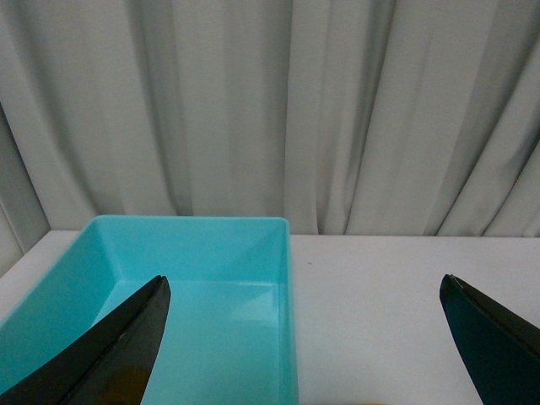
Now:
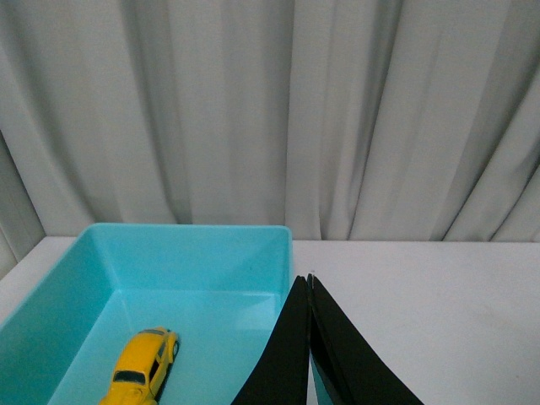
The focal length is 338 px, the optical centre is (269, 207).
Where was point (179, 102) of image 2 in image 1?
[181, 99]
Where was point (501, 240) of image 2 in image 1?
[492, 234]
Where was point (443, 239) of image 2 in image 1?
[436, 234]
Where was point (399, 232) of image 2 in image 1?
[394, 227]
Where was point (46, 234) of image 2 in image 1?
[51, 227]
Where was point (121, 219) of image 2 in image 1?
[124, 212]
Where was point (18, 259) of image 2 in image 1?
[24, 251]
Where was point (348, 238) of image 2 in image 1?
[344, 232]
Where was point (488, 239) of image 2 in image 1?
[480, 234]
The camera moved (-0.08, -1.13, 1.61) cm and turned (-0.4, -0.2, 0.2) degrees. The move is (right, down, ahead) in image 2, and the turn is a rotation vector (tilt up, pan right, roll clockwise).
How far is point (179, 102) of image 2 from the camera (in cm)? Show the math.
Same point in image 1: (181, 99)
Lens distortion: small
Without the rotation = (181, 99) rotated by (0.4, 0.2, -0.2) degrees = (182, 97)
Disparity in y = 97 - 102 = -5 px, too small to triangulate
Depth by eye ≈ 41.9 cm
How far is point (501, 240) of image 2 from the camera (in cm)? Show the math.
Same point in image 1: (492, 234)
Lens distortion: small
Without the rotation = (492, 234) rotated by (0.4, 0.2, -0.2) degrees = (494, 231)
Disparity in y = 231 - 240 = -9 px, too small to triangulate
Depth by eye ≈ 53.9 cm
